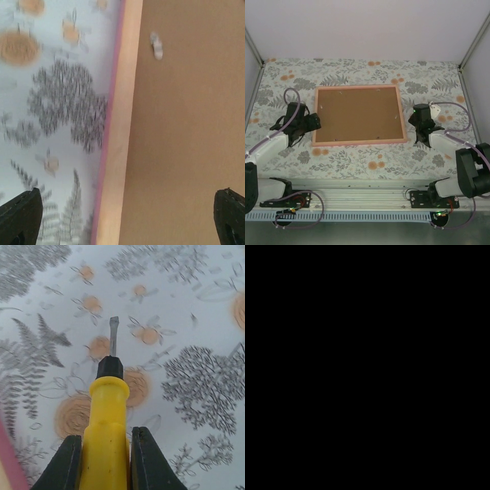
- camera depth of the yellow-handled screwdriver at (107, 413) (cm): 9.9
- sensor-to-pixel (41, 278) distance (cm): 22.6
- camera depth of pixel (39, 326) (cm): 20.6
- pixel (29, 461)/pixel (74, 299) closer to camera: pixel (29, 461)
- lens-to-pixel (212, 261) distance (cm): 19.5
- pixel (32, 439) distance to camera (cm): 17.2
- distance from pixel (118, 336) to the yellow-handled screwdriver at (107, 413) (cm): 9.8
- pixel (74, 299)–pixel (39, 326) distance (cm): 3.9
